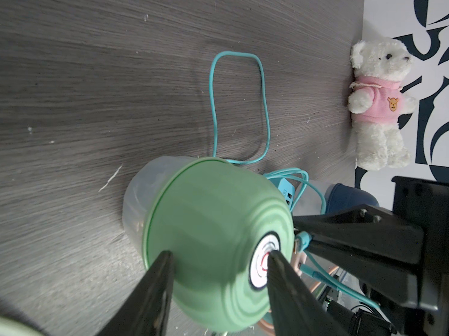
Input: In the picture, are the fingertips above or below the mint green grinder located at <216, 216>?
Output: below
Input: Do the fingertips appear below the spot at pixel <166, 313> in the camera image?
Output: nope
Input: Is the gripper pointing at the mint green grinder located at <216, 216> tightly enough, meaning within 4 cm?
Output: yep
